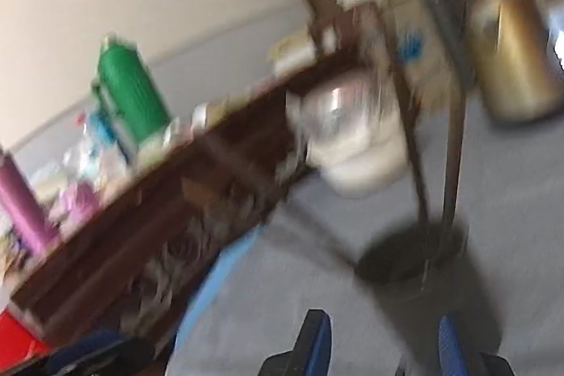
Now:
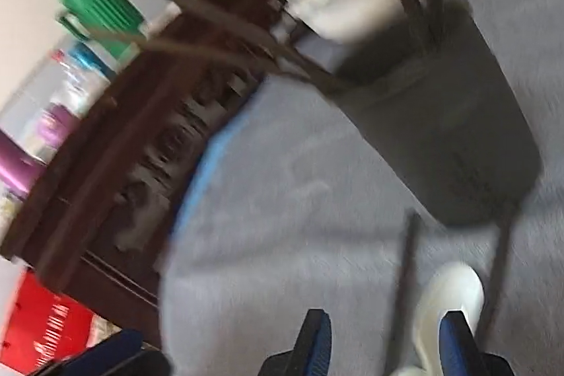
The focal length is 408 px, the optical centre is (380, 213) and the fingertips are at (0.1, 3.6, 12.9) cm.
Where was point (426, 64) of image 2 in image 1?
[429, 282]
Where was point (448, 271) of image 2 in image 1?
out of view
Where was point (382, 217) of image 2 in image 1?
[377, 360]
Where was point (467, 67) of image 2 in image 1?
[460, 281]
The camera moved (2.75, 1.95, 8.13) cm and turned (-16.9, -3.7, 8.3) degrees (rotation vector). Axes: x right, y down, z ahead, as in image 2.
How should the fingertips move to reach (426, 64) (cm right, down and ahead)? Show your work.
In image 1: (429, 282)
Lens distortion: too large to triangulate
Depth by eye ≈ 15.0 cm
Right of the camera ≈ 1.8 cm
Down from the camera ≈ -5.8 cm
From the fingertips = (right, down, depth) − fingertips = (1.8, -5.8, 15.0) − (0.1, 3.6, 12.9) = (1.7, -9.4, 2.1) cm
Would the fingertips close on that exact spot? no
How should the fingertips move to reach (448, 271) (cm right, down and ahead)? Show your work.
In image 1: out of view, so can't triangulate
Depth by eye ≈ 19.5 cm
Right of the camera = (x − centre x) × depth / focal length = (448 − 380) × 19.5 / 408 = 3.2 cm
Down from the camera = (y − centre y) × depth / focal length = (271 − 213) × 19.5 / 408 = 2.8 cm
From the fingertips = (right, down, depth) − fingertips = (3.2, 2.8, 19.5) − (0.1, 3.6, 12.9) = (3.1, -0.8, 6.6) cm
Would the fingertips close on that exact spot? no
